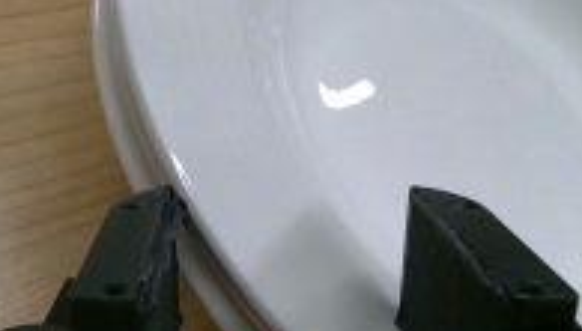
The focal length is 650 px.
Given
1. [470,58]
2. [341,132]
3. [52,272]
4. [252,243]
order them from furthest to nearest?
[470,58], [341,132], [52,272], [252,243]

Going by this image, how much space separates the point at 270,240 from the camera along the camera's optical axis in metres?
0.097

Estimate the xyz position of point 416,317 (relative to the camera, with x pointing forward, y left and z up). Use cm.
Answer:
(9.5, -1.8, -2.2)

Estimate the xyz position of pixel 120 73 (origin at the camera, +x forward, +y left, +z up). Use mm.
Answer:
(107, 28, 15)

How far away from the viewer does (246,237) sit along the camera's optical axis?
95 millimetres

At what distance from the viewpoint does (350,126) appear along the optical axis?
0.170m

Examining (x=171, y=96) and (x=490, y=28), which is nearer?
(x=171, y=96)

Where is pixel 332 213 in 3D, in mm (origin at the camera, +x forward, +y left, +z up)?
(111, -7, -8)

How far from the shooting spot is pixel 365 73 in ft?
0.590

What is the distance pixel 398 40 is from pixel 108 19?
0.098 meters

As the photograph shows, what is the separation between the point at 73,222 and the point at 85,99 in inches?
1.44

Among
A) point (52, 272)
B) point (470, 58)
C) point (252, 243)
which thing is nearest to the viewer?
point (252, 243)

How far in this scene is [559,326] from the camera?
0.234 ft

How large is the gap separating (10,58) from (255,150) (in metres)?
0.086

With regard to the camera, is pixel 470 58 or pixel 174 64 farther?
pixel 470 58

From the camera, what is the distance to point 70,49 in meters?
0.170

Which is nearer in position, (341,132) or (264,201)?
(264,201)

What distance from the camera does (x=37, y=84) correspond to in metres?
0.158

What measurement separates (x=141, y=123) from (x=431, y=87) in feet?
0.360

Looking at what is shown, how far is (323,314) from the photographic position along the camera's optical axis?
9.5 centimetres

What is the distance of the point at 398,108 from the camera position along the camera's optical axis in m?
0.180

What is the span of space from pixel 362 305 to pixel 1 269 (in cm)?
7.5

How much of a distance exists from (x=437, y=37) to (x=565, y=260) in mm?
73
